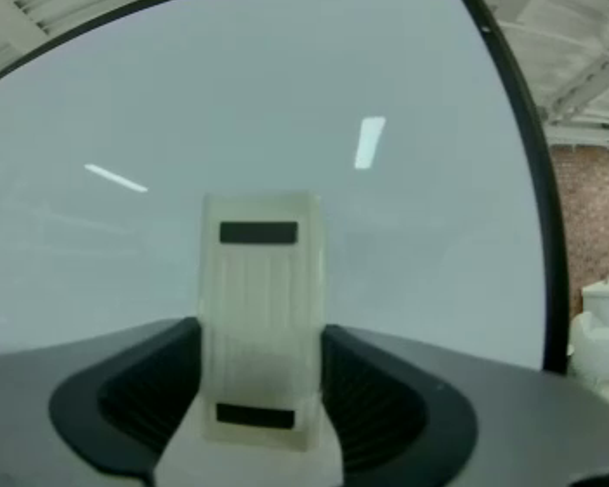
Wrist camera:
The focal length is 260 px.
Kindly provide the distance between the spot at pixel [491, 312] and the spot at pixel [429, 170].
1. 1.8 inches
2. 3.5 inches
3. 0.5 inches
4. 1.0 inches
2
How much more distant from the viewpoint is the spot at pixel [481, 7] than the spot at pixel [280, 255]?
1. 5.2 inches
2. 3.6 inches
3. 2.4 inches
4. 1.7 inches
4
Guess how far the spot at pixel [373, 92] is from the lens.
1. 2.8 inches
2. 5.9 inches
2
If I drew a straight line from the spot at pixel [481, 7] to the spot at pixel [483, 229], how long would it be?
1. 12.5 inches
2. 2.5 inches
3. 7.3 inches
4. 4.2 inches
3
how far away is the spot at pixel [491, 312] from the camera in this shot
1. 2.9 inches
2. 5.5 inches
2
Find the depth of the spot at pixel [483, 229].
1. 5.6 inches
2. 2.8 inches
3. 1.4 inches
1
